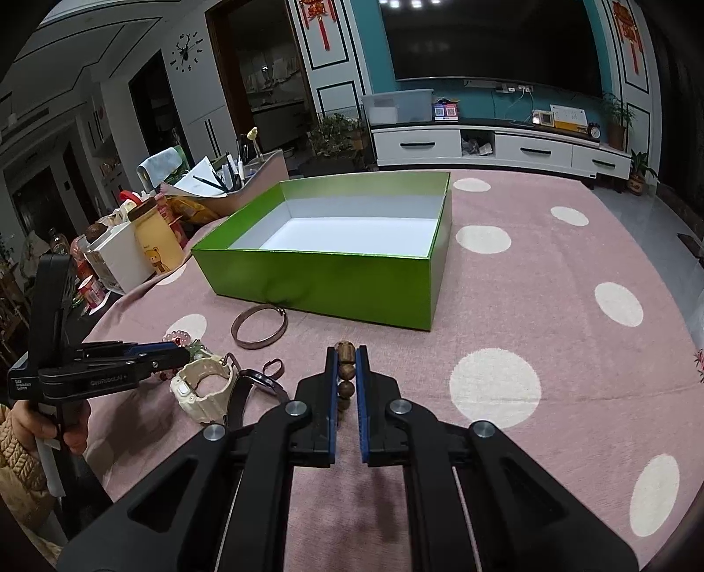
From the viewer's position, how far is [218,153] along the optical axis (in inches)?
96.89

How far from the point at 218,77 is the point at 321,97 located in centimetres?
118.7

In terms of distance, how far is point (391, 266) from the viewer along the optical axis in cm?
18.9

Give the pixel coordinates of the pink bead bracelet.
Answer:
[177, 338]

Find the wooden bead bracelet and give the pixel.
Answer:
(346, 357)

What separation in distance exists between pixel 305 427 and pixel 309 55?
95.25 inches

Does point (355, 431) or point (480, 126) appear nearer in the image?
point (355, 431)

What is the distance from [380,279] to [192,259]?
39.3 cm

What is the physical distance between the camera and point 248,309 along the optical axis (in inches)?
11.18

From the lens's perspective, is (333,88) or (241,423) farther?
(333,88)

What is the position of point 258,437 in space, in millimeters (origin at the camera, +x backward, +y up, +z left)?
(-59, -39, 23)

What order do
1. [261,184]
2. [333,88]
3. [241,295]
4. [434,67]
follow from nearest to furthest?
[241,295] < [261,184] < [434,67] < [333,88]

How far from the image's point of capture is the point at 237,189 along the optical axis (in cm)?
51.4

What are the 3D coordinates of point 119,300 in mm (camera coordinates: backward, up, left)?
(-343, -26, 394)

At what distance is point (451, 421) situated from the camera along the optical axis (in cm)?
15.6

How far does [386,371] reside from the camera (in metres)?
0.20

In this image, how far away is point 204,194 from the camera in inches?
18.45

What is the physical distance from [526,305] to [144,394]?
1.314ft

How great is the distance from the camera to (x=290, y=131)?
3280 millimetres
